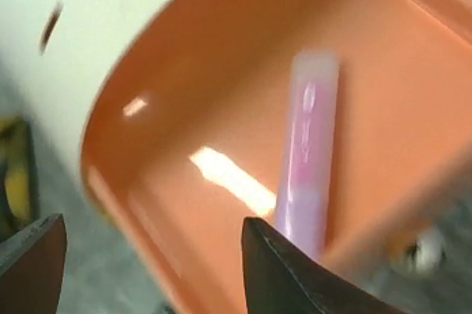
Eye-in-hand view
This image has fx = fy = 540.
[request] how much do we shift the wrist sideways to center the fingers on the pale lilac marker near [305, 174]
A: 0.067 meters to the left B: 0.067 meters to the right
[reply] B
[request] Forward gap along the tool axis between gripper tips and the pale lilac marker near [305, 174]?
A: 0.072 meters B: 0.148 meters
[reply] A
